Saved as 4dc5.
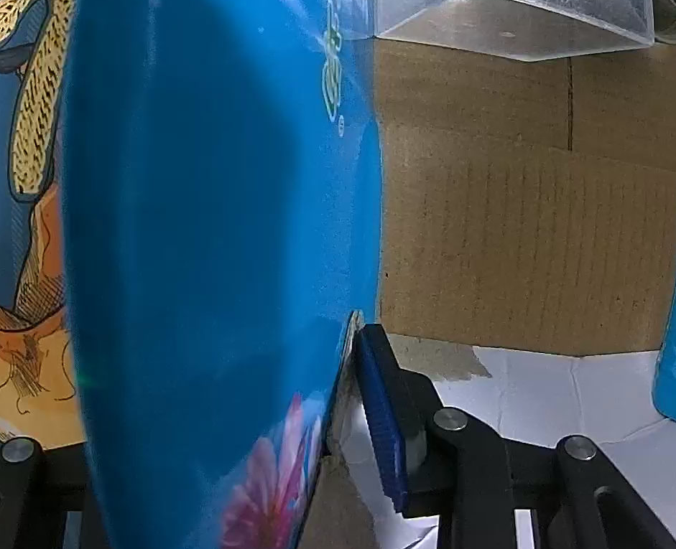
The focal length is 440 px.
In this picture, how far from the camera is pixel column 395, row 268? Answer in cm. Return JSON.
{"estimate_cm": 27.3}

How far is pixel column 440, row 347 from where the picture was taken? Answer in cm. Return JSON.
{"estimate_cm": 28.4}

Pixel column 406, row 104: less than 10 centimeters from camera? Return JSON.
{"estimate": false}

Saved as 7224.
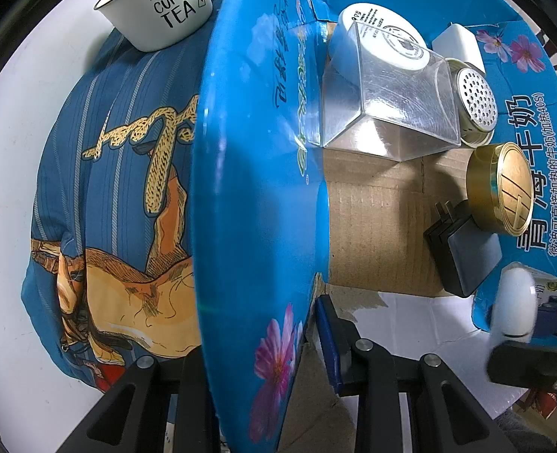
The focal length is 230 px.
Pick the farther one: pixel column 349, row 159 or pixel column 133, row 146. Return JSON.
{"estimate": "pixel column 349, row 159"}

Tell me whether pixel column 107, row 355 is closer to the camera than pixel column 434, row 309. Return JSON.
{"estimate": true}

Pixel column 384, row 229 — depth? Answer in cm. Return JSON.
{"estimate_cm": 27.5}

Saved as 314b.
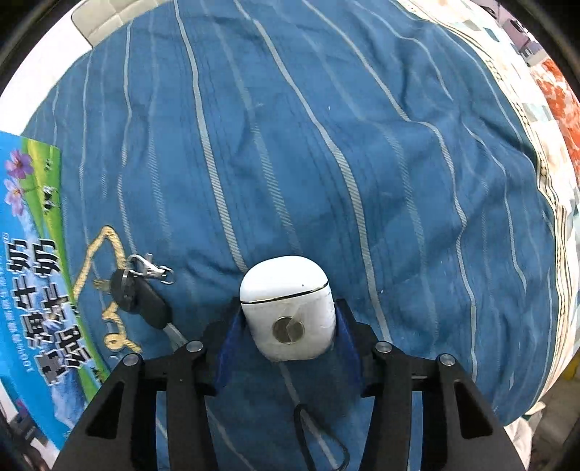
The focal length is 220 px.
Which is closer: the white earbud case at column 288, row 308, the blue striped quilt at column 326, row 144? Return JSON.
{"estimate": "white earbud case"}

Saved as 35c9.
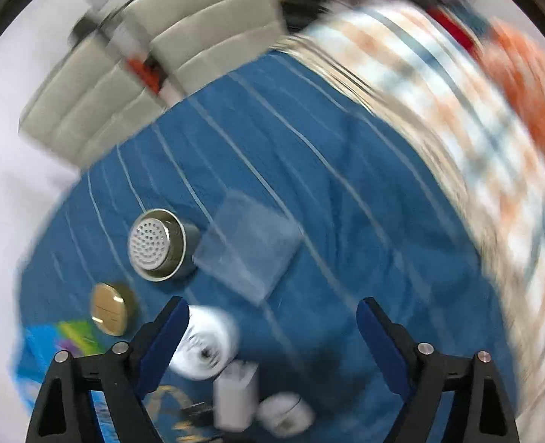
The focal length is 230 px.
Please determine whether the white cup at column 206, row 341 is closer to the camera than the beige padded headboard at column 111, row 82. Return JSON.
{"estimate": true}

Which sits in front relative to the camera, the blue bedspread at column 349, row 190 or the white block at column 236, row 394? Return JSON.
{"estimate": "white block"}

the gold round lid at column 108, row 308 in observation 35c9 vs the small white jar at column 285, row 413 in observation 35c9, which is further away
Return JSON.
{"estimate": "gold round lid"}

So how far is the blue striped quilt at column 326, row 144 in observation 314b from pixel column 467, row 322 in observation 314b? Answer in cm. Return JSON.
{"estimate_cm": 17.2}

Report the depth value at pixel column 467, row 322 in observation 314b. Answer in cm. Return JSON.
{"estimate_cm": 12.7}

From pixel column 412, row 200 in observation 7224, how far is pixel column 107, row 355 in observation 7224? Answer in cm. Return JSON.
{"estimate_cm": 45.0}

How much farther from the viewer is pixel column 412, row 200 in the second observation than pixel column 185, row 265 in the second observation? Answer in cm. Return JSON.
{"estimate_cm": 6.4}

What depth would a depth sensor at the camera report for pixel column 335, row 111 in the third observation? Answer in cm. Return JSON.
{"estimate_cm": 13.8}

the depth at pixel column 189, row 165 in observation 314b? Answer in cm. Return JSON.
{"estimate_cm": 13.9}

